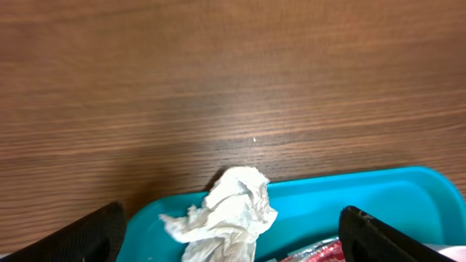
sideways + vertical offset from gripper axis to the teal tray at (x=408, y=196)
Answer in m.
The gripper should go 0.165m to the right and 0.079m down.
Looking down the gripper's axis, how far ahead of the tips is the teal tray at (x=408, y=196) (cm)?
Around 10.1cm forward.
